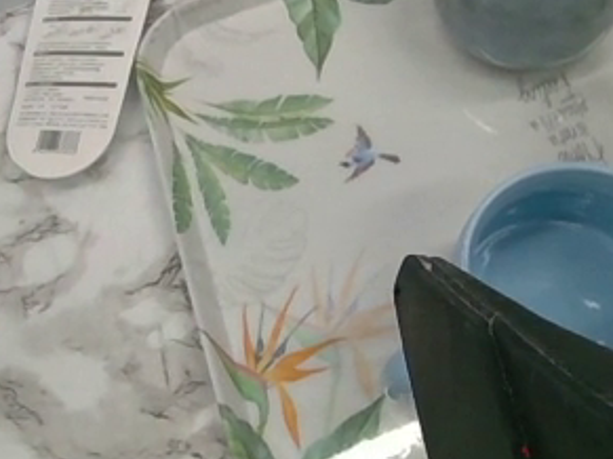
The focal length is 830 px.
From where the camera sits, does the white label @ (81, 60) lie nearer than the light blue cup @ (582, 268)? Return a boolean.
False

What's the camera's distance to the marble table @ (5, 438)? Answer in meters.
The marble table @ (5, 438) sits about 0.432 meters away.

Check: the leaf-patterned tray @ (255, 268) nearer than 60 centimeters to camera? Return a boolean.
True

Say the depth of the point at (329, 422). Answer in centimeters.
Its depth is about 41.5 centimeters.

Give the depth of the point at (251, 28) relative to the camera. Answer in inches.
Looks like 19.5 inches.

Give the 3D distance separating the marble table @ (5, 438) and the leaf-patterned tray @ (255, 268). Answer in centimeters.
Looks like 16.2 centimeters.

